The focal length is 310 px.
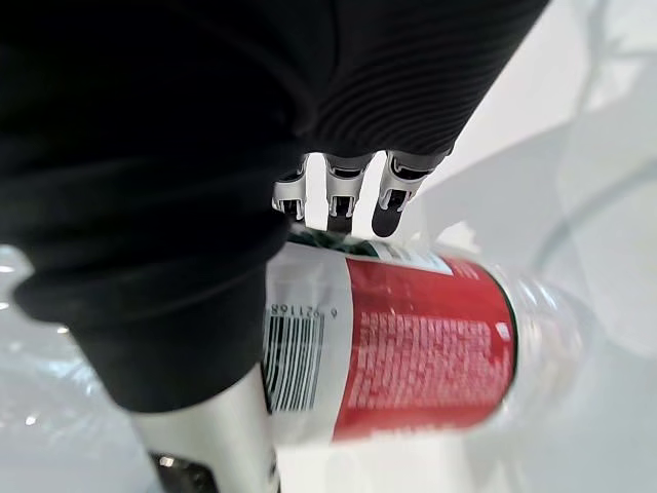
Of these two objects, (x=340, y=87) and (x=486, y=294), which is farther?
(x=486, y=294)

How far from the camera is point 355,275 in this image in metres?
0.087

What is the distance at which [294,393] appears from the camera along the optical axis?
79 mm

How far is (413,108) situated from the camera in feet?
0.219

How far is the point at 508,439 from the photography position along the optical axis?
135mm

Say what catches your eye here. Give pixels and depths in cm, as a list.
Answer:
- bottle (411, 348): 8.7 cm

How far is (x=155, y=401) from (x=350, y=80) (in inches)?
2.79

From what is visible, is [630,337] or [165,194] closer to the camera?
[165,194]

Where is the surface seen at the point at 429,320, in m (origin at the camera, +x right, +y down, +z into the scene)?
(0.032, 0.018, 0.090)

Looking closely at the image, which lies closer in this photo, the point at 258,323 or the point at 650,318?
the point at 258,323

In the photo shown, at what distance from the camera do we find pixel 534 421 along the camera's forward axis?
0.130 meters

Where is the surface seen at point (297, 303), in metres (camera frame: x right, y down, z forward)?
(-0.006, 0.011, 0.079)

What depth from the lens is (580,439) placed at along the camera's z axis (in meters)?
0.119

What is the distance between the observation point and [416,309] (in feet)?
0.293

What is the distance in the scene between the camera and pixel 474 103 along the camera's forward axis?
7.0 cm

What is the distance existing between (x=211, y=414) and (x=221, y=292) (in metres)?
0.028

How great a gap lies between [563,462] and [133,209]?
0.552ft
